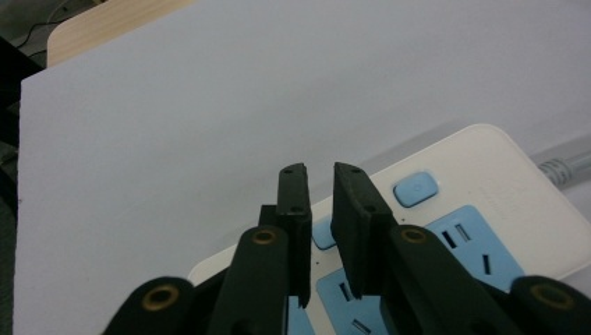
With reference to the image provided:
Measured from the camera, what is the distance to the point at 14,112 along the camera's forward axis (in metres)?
1.090

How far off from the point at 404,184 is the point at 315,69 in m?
0.113

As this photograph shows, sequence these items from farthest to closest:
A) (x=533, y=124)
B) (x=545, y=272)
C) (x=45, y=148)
(x=45, y=148), (x=533, y=124), (x=545, y=272)

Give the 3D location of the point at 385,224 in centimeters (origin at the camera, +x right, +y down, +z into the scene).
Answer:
(2.2, 1.4, 7.6)

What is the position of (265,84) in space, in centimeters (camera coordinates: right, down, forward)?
(-2.1, -5.9, 21.4)

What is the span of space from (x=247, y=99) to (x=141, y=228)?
10.9 centimetres

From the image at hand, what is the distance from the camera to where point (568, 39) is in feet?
0.600

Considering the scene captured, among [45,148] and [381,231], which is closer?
[381,231]

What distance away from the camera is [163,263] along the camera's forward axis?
0.178 metres

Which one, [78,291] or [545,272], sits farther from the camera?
[78,291]

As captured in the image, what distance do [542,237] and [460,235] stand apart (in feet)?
0.099

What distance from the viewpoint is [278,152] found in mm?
191

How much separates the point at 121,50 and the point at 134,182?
13.0cm

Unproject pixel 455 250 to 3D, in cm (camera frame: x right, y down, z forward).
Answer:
(6.5, 3.4, 12.3)

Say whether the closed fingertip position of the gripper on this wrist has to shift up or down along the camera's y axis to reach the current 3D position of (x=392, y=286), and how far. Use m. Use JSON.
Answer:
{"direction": "down", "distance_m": 0.021}

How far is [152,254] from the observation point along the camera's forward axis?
18.1cm

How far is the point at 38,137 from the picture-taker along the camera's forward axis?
0.777 ft

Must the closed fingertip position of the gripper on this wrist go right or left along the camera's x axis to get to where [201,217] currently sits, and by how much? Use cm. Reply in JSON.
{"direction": "left", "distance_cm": 6.7}

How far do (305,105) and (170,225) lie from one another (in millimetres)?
115

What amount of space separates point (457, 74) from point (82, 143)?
267mm

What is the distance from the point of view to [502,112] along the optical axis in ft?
0.568

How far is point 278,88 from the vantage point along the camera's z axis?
210 mm

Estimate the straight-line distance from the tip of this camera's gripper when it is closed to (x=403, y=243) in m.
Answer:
0.049

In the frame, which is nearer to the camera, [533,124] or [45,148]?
[533,124]

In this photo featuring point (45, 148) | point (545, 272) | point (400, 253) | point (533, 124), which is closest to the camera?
point (400, 253)

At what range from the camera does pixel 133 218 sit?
19.3 centimetres

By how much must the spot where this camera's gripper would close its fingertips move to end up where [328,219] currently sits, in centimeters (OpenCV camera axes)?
(0.5, 1.6, 2.4)
